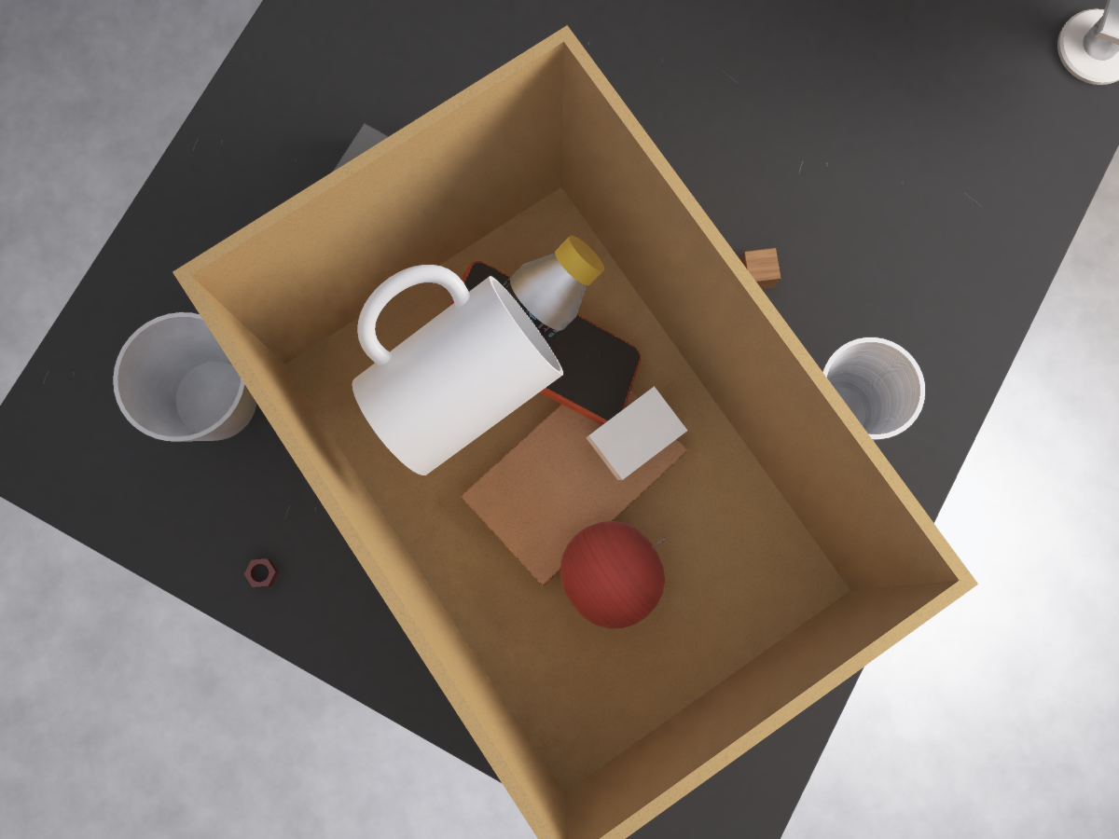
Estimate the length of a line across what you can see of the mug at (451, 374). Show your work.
True size ≈ 10.3 cm
Edges: (383, 281), (490, 427)
Apparent size = √((490 − 383)² + (427 − 281)²) = 181 px
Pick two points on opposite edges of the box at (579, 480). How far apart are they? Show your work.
True size ≈ 8.6 cm
Edges: (532, 430), (615, 518)
Apparent size = √((615 − 532)² + (518 − 430)²) = 121 px
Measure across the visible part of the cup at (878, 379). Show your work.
True size ≈ 6.7 cm
Edges: (850, 341), (911, 424)
Apparent size = √((911 − 850)² + (424 − 341)²) = 103 px
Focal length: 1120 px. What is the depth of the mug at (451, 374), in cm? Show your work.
Depth = focal length × true size / apparent size = 1120 × 10.3 / 181 = 63.7 cm
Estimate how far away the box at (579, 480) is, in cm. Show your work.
Depth = focal length × true size / apparent size = 1120 × 8.6 / 121 = 79.6 cm
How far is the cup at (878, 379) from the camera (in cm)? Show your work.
Depth = focal length × true size / apparent size = 1120 × 6.7 / 103 = 72.9 cm
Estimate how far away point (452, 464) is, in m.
0.81
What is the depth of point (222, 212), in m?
0.84
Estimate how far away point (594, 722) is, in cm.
77.8
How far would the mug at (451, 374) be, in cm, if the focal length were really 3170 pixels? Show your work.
Depth = focal length × true size / apparent size = 3170 × 10.3 / 181 = 180.4 cm
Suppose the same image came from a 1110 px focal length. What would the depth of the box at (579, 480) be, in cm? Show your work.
Depth = focal length × true size / apparent size = 1110 × 8.6 / 121 = 78.9 cm
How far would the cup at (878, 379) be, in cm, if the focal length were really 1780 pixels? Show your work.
Depth = focal length × true size / apparent size = 1780 × 6.7 / 103 = 115.8 cm
